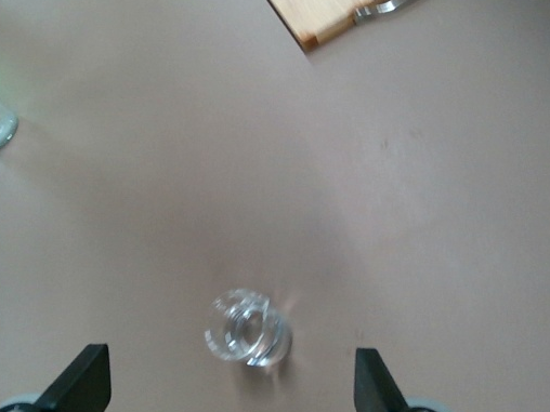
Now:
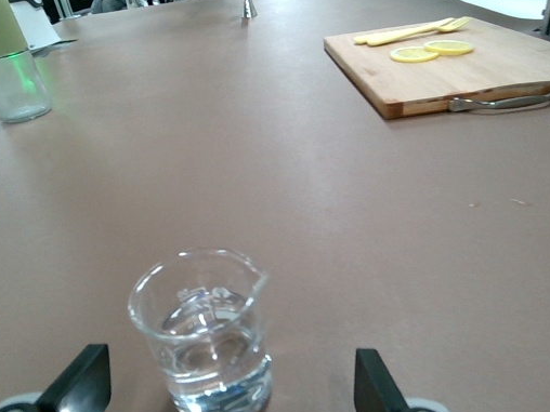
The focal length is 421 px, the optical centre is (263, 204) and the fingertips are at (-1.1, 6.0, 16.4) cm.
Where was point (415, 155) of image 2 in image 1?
[337, 96]
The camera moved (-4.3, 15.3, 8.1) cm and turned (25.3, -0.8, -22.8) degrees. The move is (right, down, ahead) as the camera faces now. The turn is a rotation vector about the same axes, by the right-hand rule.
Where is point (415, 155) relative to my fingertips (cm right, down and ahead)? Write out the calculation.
In image 1: (337, 96)
Lens distortion: small
Without the rotation = (337, 96) rotated by (-25.3, 0.8, 22.8) degrees = (342, 319)
Parallax in y = 319 − 155 = 164 px
Pixels from centre = 319 − 204 = 115 px
Depth = (focal length × move down − pixels from centre × move ahead) / parallax = (421 × 15.3 − 115 × 8.1) / 164 = (6441.3 − 931.5) / 164 = 5509.8 / 164 = 33.6 cm
Right of the camera = (x − centre x) × depth / focal length = (415 − 263) × 33.6 / 421 = 12.1 cm
Down from the camera = (y − centre y) × depth / focal length = (155 − 204) × 33.6 / 421 = -3.9 cm
From the fingertips = (right, down, depth) − fingertips = (12.1, -3.9, 33.6) − (-1.1, 6.0, 16.4) = (13.2, -9.9, 17.2) cm
Between the fingers? no
